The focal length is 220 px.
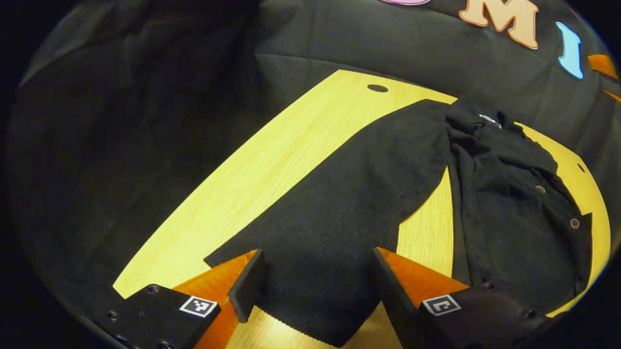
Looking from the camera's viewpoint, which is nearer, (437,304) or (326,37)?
(437,304)

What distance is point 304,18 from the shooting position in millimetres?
596

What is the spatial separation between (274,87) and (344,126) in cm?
66.7

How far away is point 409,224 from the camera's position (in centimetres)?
17.2

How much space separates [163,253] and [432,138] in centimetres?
36.3

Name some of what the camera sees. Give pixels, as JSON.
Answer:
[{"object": "black button-up shirt", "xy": [518, 216]}]

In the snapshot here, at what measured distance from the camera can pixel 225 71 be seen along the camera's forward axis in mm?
567

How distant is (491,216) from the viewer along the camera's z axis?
17.3cm

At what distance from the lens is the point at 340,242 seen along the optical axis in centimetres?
15.9

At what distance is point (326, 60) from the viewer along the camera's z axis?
70.4cm

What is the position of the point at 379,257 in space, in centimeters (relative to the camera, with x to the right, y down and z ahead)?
(4.5, 6.3, 12.6)

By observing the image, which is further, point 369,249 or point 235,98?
point 235,98

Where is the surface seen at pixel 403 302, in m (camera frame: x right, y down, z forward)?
(0.042, 0.069, 0.074)

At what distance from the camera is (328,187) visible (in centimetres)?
20.4

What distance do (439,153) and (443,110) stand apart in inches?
7.62

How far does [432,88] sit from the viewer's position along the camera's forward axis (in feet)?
2.045

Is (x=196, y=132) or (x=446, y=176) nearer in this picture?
(x=446, y=176)

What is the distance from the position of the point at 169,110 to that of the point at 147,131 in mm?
86
